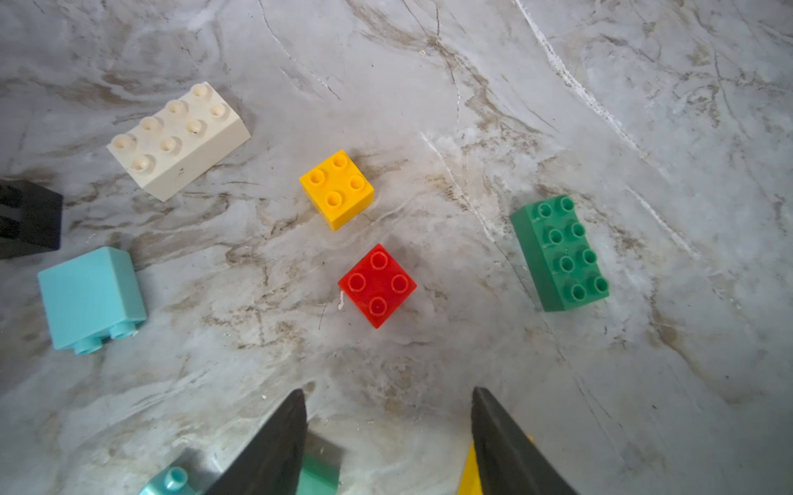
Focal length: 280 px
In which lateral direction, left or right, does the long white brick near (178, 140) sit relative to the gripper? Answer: left
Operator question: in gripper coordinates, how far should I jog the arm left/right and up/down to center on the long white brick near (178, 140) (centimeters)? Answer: 12.0cm left, 6.8cm up
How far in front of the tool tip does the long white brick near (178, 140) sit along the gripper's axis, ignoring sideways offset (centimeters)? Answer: around 10.0cm
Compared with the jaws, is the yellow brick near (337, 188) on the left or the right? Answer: left
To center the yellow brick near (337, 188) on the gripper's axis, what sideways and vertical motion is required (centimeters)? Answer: 3.3cm left, 4.3cm up
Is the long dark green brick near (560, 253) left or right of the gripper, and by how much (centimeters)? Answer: 10.2cm right
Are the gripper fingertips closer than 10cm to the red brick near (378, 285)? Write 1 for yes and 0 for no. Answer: 1
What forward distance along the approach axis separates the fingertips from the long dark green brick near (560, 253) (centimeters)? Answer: around 8.8cm
